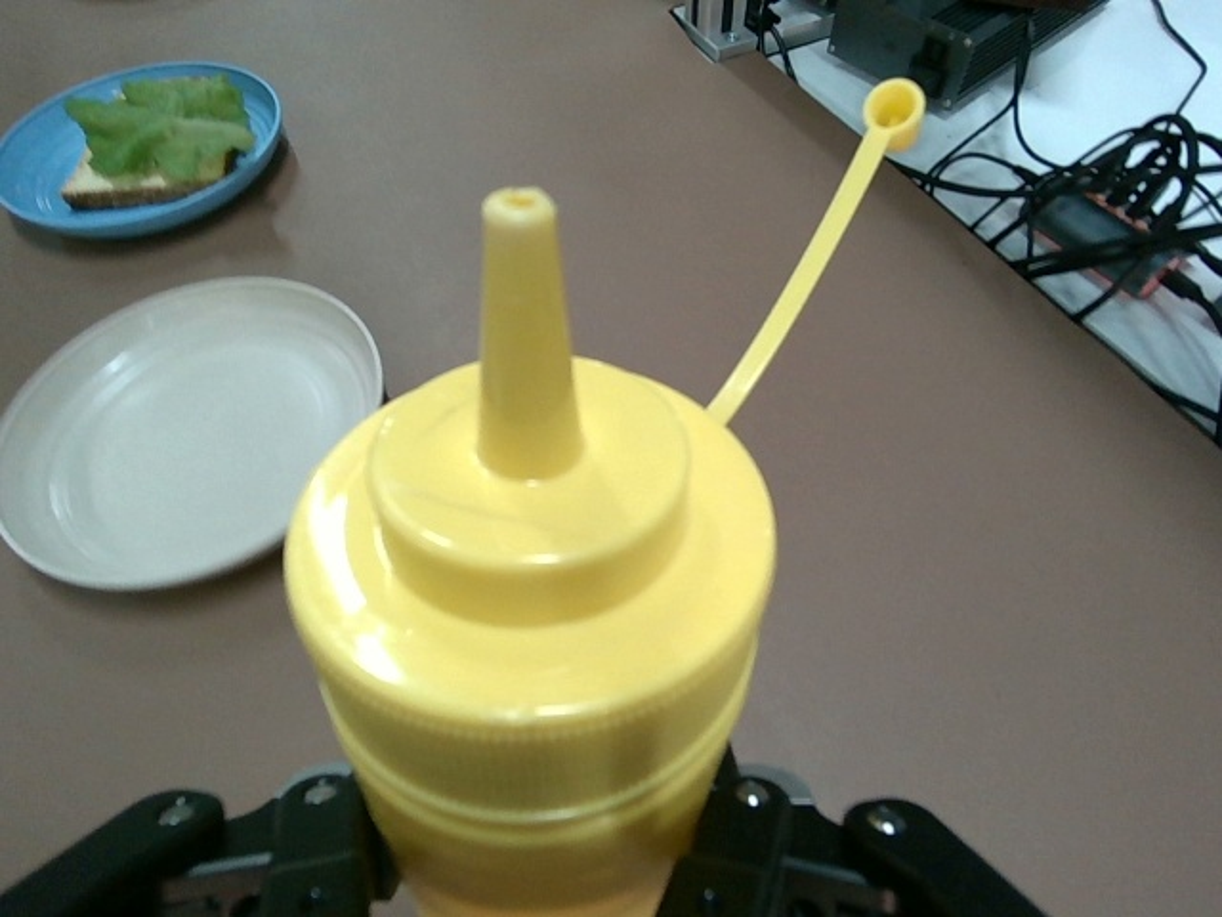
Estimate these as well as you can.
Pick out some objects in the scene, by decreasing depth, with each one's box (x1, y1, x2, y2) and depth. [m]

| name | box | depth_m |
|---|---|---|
| blue plate | [0, 61, 283, 239] | 0.529 |
| bread slice | [61, 147, 239, 210] | 0.504 |
| green lettuce leaf | [65, 76, 256, 181] | 0.497 |
| white plate | [0, 277, 384, 590] | 0.397 |

